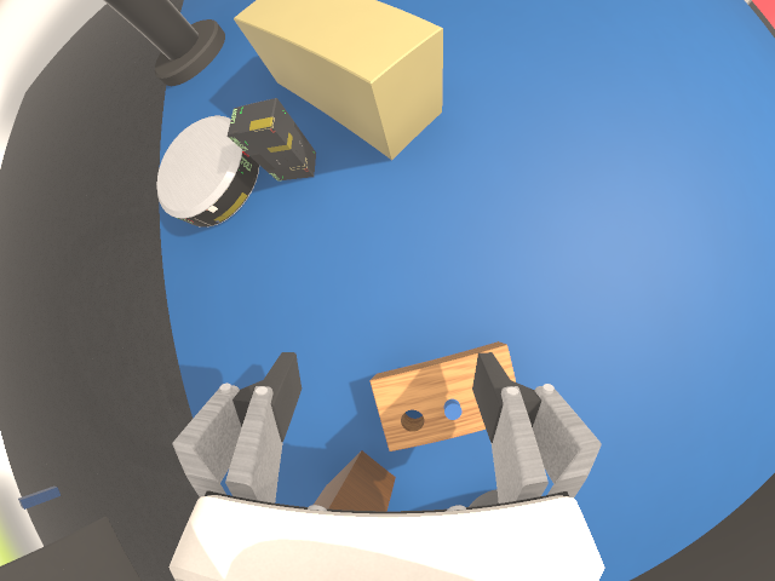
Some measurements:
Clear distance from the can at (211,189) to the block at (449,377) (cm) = 15.5
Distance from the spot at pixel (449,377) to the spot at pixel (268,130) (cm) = 16.7
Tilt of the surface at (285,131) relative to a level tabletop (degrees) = 90
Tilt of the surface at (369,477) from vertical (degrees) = 0
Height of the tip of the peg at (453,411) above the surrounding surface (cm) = 1.0
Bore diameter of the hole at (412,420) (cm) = 1.3
